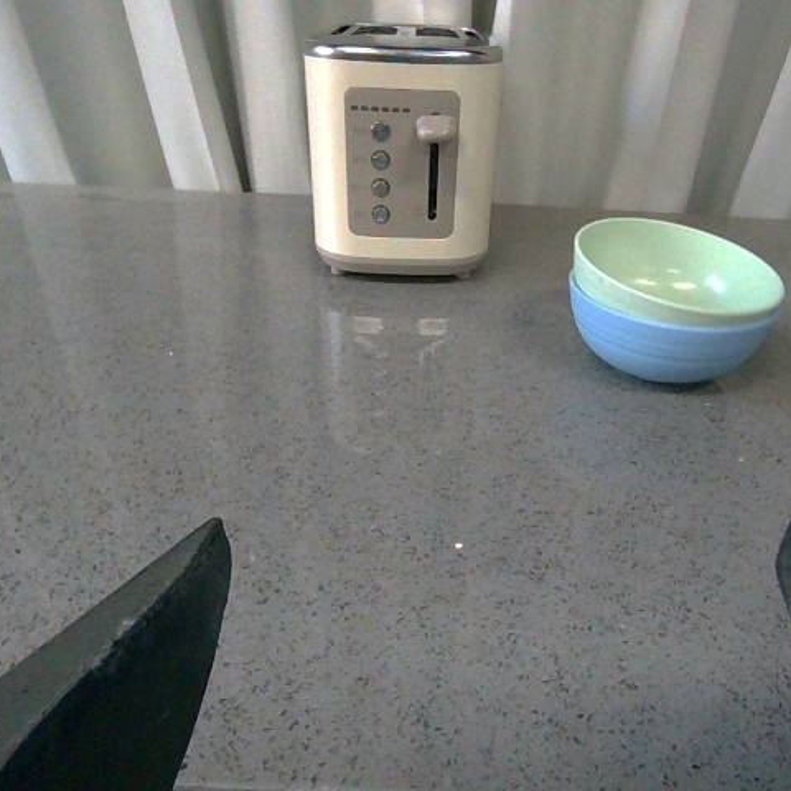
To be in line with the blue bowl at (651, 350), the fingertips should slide 5 inches to the right.
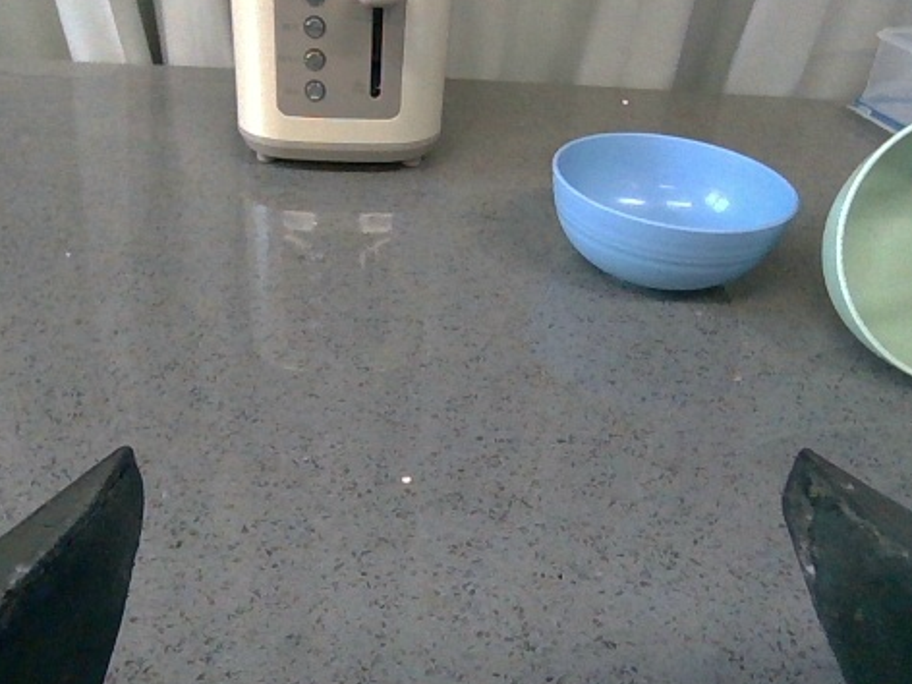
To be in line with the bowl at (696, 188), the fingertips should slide 7 inches to the right.
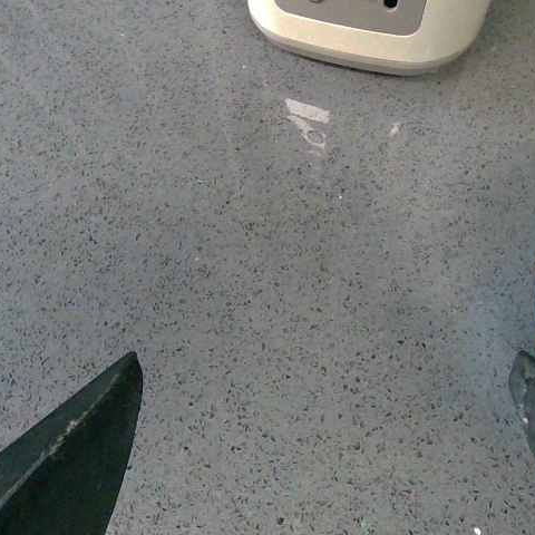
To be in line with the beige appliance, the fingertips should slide 2 inches to the right.
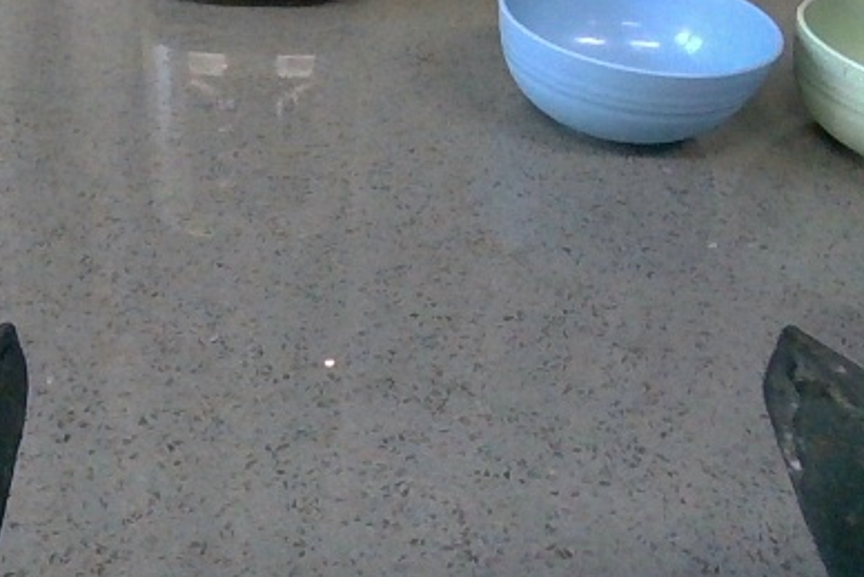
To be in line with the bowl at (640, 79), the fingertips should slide 5 inches to the right.
